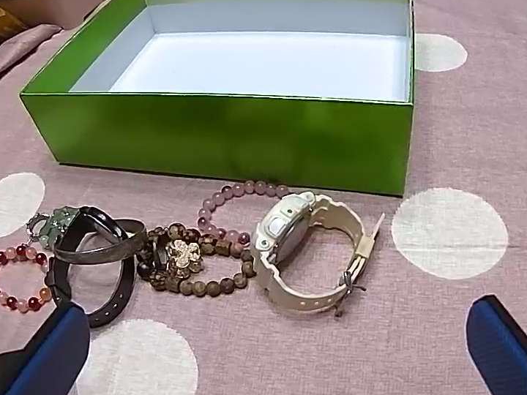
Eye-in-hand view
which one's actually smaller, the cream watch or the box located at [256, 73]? the cream watch
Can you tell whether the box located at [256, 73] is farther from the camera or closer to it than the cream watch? farther
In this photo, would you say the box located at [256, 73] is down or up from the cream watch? up
